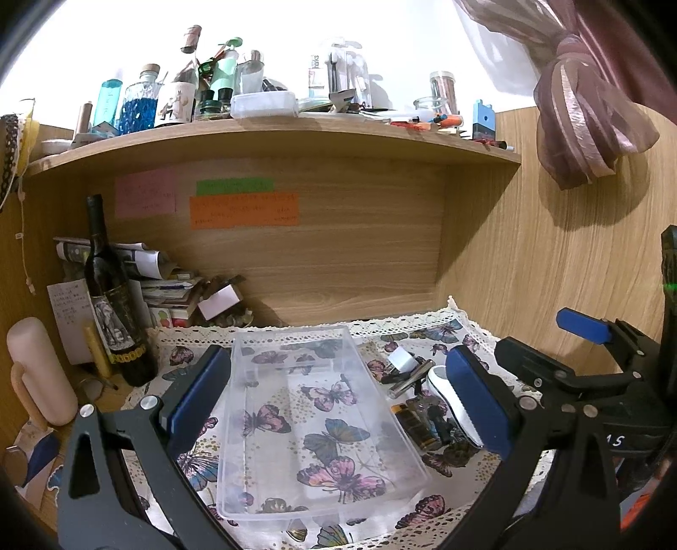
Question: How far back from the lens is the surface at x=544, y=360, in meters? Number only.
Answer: 0.095

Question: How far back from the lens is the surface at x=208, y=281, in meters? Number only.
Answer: 0.459

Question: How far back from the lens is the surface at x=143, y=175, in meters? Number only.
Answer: 0.362

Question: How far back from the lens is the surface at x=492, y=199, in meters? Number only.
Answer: 0.384

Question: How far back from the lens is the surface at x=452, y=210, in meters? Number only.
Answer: 0.500

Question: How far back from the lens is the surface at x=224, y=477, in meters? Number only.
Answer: 0.186

